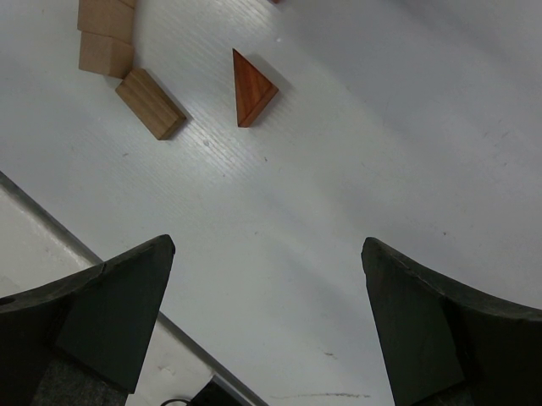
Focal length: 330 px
Query: The spot at [358, 246] — depth? Give it in cm. Number only.
Result: 29.4
Query: How far off is the spot at [171, 74] from whoever took this picture? Give it in cm. Number only.
Result: 29.4
Query: Which would the camera see as farther away: the spot at [514, 121] or the spot at [14, 315]?
Result: spot at [514, 121]
Query: How far does the camera sit from the spot at [257, 200]? Give it in cm. Number only.
Result: 30.2
Query: Report the depth value at the spot at [505, 229]. Give it in cm. Number only.
Result: 26.8
Query: In the actual world, the spot at [505, 229] is how far from the spot at [449, 28]? Give it in cm. Number only.
Result: 16.4
